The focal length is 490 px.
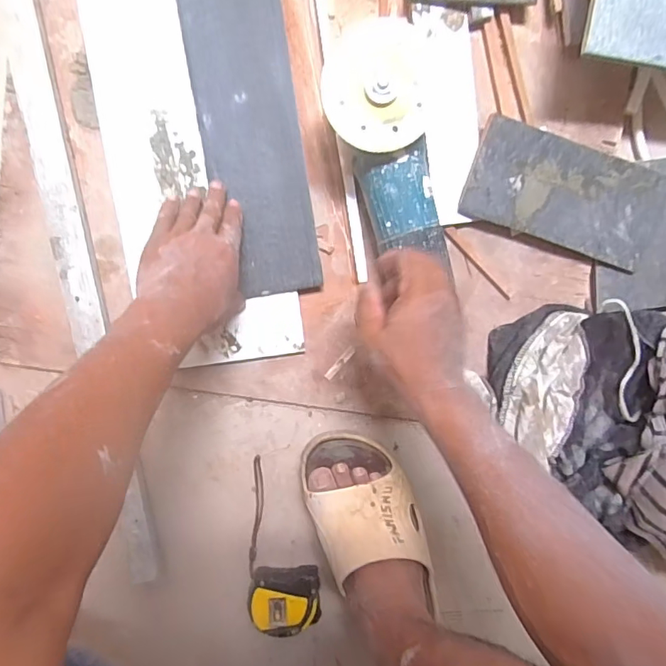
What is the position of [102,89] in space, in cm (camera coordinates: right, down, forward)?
(-22.4, -23.0, 48.8)

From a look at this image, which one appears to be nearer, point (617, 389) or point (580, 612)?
point (580, 612)

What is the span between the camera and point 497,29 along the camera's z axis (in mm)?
528

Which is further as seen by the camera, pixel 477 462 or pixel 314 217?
pixel 314 217

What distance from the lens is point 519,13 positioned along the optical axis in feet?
1.762

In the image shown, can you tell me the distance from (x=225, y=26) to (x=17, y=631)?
514 millimetres

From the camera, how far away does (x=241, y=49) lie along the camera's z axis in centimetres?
49.7

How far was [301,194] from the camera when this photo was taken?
0.506m

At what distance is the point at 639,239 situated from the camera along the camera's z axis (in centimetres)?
54.7

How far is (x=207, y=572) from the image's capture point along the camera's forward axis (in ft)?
1.736

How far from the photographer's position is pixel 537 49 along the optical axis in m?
0.539

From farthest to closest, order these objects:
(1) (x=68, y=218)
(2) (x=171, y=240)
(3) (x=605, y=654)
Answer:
(1) (x=68, y=218), (2) (x=171, y=240), (3) (x=605, y=654)

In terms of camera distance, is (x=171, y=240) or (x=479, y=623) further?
(x=479, y=623)

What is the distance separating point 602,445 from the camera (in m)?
0.545

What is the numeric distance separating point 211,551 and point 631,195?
1.915ft

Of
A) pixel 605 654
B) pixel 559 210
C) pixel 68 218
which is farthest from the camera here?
pixel 559 210

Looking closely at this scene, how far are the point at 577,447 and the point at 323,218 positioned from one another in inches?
14.04

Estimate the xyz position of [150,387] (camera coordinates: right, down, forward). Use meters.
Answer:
(-0.122, 0.038, 0.316)

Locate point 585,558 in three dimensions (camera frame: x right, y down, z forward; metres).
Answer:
(0.159, 0.146, 0.312)

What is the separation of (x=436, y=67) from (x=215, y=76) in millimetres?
214

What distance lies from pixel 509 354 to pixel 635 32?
291mm

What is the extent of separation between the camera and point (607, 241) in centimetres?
54.2

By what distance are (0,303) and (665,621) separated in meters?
0.602
